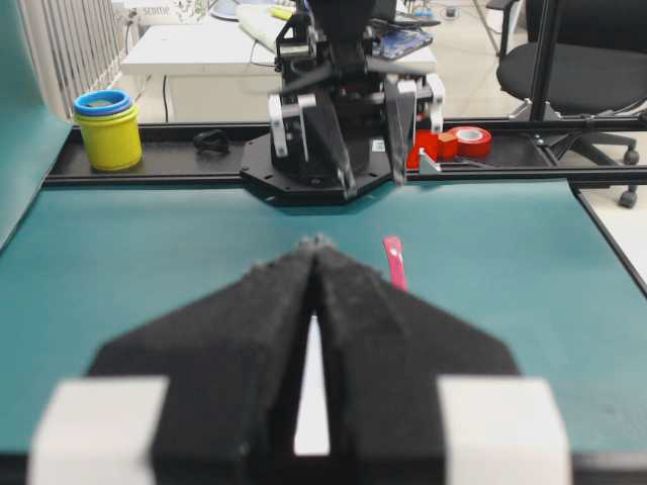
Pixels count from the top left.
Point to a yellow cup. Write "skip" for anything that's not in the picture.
106,135
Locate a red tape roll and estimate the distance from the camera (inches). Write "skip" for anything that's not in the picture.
466,140, 34.1 inches
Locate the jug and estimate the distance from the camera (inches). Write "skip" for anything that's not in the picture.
skip
